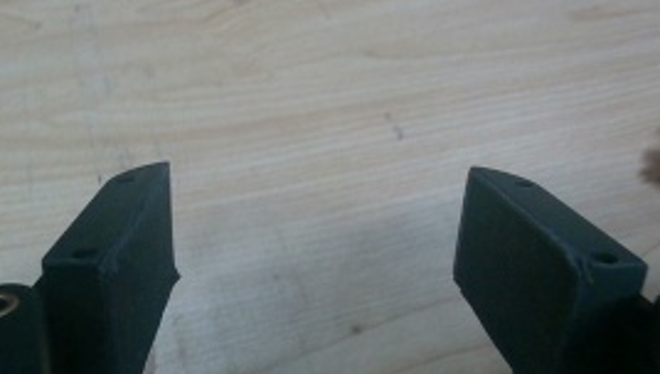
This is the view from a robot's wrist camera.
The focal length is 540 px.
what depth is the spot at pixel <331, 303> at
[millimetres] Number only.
151

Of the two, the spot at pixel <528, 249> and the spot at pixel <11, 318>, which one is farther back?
spot at pixel <528, 249>

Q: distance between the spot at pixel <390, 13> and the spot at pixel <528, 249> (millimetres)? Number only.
160

